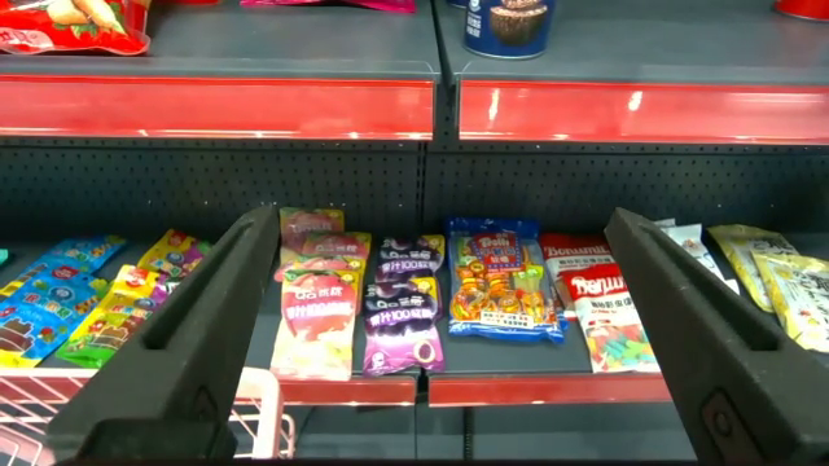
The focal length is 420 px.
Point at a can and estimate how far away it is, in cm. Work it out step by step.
Pixel: (508, 23)
Edge pixels: (465, 29), (549, 29)
Apparent size = 549 - 465 = 84 px
Actual size ≈ 6.1 cm
Depth = focal length × actual size / apparent size = 420 × 6.1 / 84 = 30.5 cm
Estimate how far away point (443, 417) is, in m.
0.926
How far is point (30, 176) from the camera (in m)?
0.671
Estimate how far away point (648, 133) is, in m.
0.291
